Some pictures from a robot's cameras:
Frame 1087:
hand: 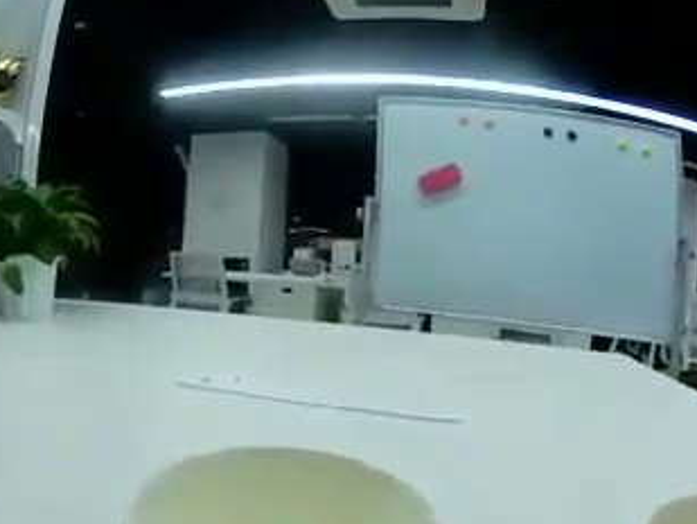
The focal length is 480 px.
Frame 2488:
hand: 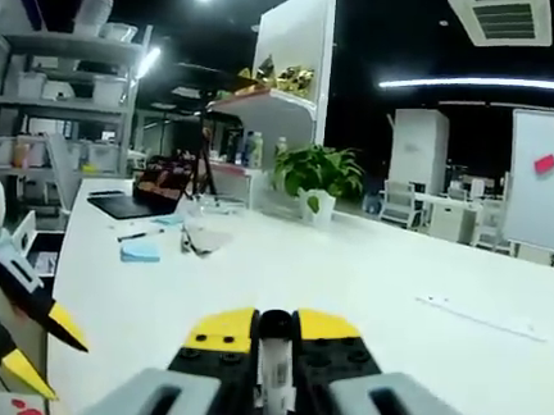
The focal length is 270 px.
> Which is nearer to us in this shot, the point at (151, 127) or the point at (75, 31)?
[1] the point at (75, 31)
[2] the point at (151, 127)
[1] the point at (75, 31)
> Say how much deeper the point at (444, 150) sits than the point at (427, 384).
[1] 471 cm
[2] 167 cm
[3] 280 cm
[1] 471 cm
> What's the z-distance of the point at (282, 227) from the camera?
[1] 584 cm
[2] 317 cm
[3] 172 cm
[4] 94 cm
[4] 94 cm
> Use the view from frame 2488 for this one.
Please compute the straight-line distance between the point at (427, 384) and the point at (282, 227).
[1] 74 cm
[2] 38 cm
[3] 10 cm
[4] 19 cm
[1] 74 cm
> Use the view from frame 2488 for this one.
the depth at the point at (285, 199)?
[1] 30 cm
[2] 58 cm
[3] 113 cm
[3] 113 cm
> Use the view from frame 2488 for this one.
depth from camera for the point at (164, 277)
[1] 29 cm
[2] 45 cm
[2] 45 cm
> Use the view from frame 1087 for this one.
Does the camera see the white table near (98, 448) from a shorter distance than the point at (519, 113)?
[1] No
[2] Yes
[2] Yes
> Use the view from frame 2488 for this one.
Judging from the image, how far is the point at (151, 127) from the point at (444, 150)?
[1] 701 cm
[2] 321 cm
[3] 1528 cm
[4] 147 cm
[1] 701 cm
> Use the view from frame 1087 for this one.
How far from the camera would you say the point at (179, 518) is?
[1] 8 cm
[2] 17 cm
[1] 8 cm
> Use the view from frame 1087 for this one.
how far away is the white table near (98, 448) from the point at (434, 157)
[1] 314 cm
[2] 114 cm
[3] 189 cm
[2] 114 cm
